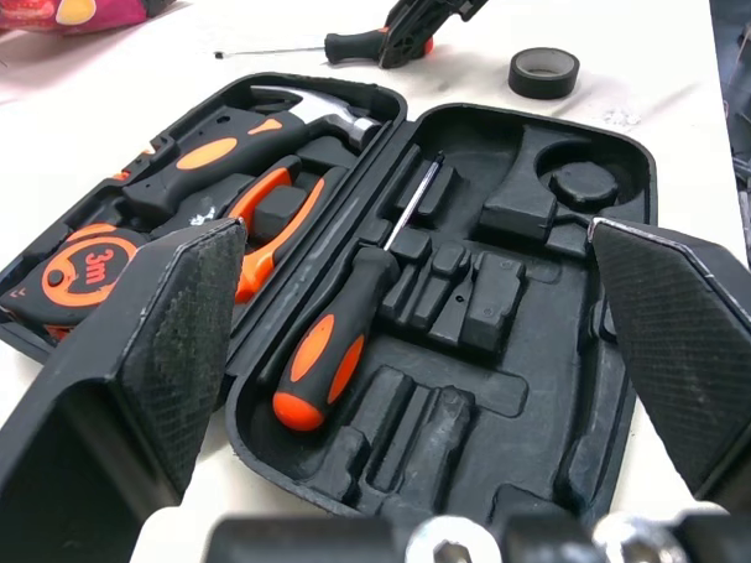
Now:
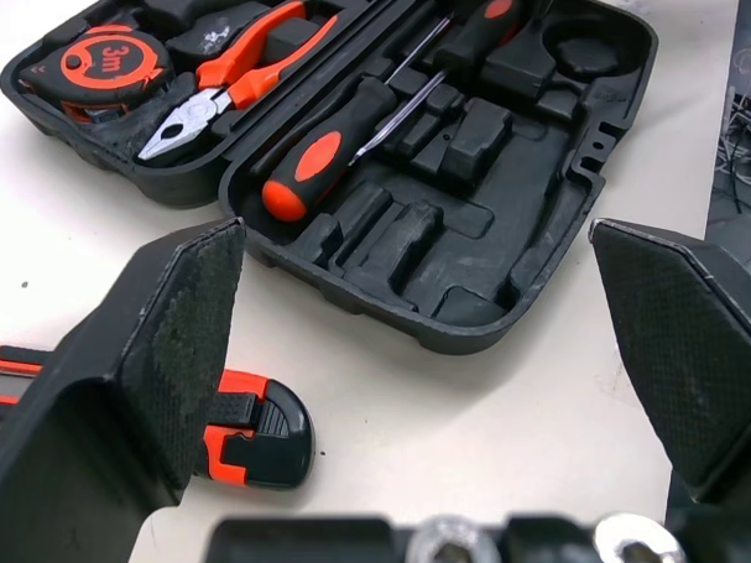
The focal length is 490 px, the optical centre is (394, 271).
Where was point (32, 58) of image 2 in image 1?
[12, 279]
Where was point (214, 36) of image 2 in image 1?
[200, 219]
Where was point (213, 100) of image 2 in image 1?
hidden
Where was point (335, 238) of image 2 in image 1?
[362, 454]
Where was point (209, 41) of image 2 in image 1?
[196, 226]
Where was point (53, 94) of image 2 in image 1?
[36, 319]
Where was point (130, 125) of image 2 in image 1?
hidden
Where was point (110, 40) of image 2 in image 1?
[93, 244]
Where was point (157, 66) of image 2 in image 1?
hidden
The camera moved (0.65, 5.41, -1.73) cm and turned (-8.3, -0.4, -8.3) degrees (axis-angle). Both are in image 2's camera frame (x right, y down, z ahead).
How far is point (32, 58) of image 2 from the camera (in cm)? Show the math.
Match in image 1: (12, 279)
Lens distortion: small
Without the rotation = (12, 279) rotated by (8.3, 0.4, 8.3) degrees = (19, 152)
Shift in y = 152 − 58 = 94 px
Pixels from centre = 152 − 271 = -119 px
Depth = (focal length × move down − pixels from centre × move ahead) ÷ shift = (490 × 5.41 − (-119) × (-1.73)) ÷ 94 = (2650.9 − 205.87) ÷ 94 = 2445.03 ÷ 94 = 26.0 cm
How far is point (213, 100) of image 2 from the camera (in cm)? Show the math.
Match in image 1: hidden, so can't triangulate
Depth ≈ 25.1 cm
